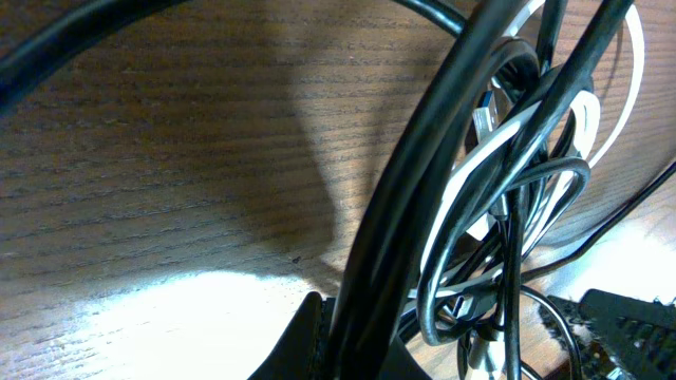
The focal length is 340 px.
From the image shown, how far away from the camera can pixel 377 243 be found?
67 millimetres

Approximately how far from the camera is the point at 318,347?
0.239ft

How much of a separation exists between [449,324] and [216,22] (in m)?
0.12

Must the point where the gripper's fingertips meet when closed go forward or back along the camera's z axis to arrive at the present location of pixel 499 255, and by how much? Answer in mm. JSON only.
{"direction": "forward", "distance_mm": 32}

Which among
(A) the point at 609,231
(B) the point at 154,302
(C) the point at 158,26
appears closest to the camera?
(C) the point at 158,26

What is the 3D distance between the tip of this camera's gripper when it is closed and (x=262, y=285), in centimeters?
2.2

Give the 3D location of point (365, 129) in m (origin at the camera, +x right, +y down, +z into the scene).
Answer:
(0.007, -0.016, 0.089)

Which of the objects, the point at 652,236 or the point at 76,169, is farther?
the point at 652,236

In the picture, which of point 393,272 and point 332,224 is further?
point 332,224

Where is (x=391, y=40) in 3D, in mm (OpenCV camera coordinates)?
(12, -35, 81)

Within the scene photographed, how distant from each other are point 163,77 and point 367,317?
0.06 m

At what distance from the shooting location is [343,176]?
0.305 ft

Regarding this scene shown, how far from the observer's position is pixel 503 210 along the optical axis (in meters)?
0.11

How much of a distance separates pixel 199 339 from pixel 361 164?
66 mm

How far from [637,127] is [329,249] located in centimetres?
18.1

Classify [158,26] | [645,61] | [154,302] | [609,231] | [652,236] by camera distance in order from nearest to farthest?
[158,26] < [154,302] < [645,61] < [609,231] < [652,236]

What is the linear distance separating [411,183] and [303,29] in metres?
0.04

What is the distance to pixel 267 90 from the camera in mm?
71

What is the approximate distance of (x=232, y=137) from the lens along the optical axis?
72 mm

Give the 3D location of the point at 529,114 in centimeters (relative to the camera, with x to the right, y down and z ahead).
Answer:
(5.0, -2.0, 9.0)

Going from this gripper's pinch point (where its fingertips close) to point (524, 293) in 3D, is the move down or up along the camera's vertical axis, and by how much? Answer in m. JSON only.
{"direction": "down", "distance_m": 0.029}

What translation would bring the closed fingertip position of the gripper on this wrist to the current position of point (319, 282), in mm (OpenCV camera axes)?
(-6, -5, 13)

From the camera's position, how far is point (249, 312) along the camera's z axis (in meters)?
0.10

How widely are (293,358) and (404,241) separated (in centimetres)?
3.0

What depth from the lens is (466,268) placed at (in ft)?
0.40

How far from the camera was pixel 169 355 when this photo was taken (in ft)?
0.30

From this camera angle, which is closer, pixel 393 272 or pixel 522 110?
pixel 393 272
